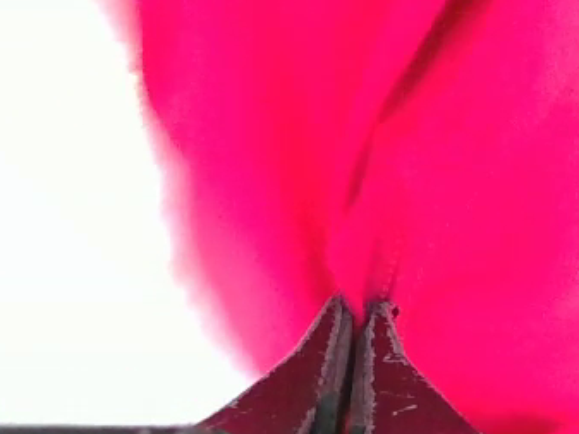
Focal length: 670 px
Is it the case that the spot at pixel (365, 333) lies farther from the camera than the spot at pixel (315, 426)? (yes/no)
Answer: Yes.
depth from camera for the spot at pixel (133, 398)
In cm, please.
Answer: ~23.8 centimetres.
what's the real distance the spot at pixel (365, 333) to the spot at pixel (383, 47)
In cm, please.
Answer: ~10.4 centimetres.
Is the spot at pixel (545, 148) more distant from the camera than 10 centimetres? (yes/no)
Answer: Yes.
